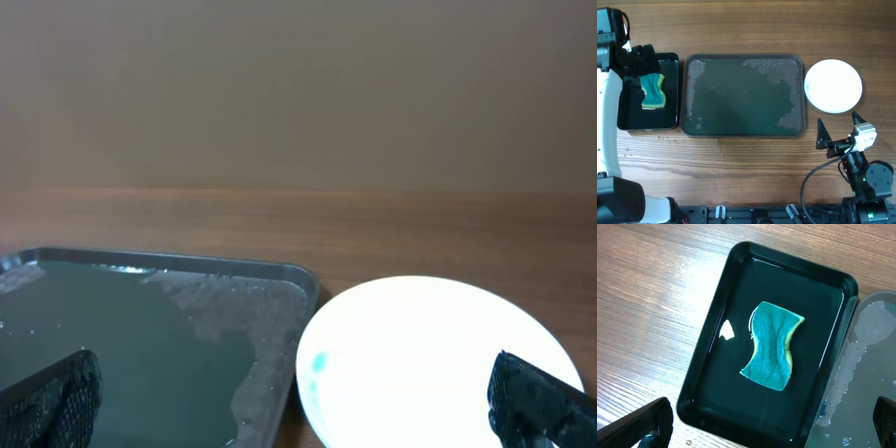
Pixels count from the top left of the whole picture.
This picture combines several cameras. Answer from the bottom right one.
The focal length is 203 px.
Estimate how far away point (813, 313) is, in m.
0.311
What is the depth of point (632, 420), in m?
0.071
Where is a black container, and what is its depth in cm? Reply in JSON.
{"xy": [717, 360], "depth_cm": 31.5}
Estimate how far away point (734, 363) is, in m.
0.315
